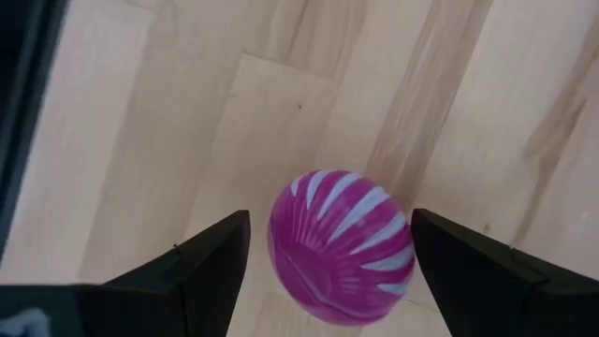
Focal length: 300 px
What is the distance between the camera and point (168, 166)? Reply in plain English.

Point (168, 166) sits about 0.145 m away.

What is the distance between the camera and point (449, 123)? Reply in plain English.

Point (449, 123) sits about 0.126 m away.

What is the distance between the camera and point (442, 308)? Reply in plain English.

Point (442, 308) sits about 0.087 m away.

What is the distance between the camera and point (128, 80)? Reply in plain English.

Point (128, 80) sits about 0.145 m away.

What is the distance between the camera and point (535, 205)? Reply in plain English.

Point (535, 205) sits about 0.124 m away.

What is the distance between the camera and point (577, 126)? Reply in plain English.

Point (577, 126) sits about 0.120 m away.

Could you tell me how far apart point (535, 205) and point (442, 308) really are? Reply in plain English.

It's about 0.072 m.

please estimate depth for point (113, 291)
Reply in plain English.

The camera is 0.041 m from point (113, 291).

